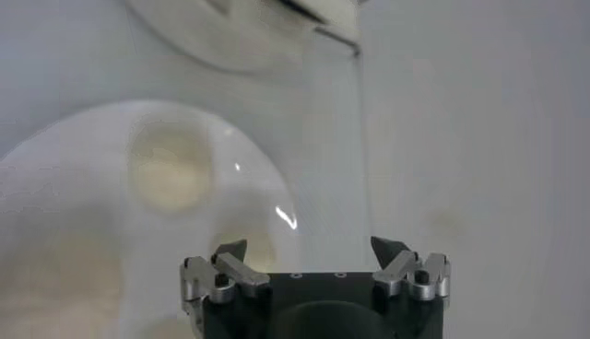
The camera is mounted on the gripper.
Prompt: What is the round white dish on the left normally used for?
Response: A dish like that is normally used for holding or serving food.

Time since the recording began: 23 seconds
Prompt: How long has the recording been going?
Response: It has been going for 23 seconds.

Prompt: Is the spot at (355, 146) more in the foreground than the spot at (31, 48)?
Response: Nope.

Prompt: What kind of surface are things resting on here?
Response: They are resting on a plain, pale grey or whitish surface.

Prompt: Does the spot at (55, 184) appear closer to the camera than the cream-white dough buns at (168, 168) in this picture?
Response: Yep.

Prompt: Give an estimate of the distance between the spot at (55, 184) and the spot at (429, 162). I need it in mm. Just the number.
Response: 494

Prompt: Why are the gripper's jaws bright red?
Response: They aren't red; the gripper's jaws are silver and black.

